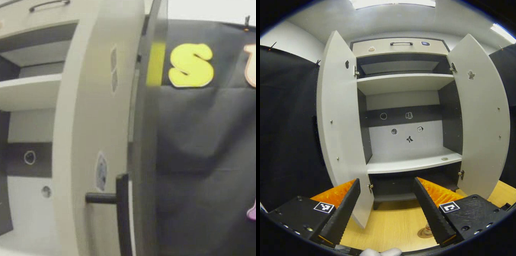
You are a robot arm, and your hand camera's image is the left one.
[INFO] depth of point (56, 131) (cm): 18
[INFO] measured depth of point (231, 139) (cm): 90
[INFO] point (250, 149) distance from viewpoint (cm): 87
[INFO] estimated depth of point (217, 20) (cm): 103
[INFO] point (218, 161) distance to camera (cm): 89
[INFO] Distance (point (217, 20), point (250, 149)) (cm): 73
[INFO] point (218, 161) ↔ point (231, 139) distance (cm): 11
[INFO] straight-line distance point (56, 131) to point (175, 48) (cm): 97
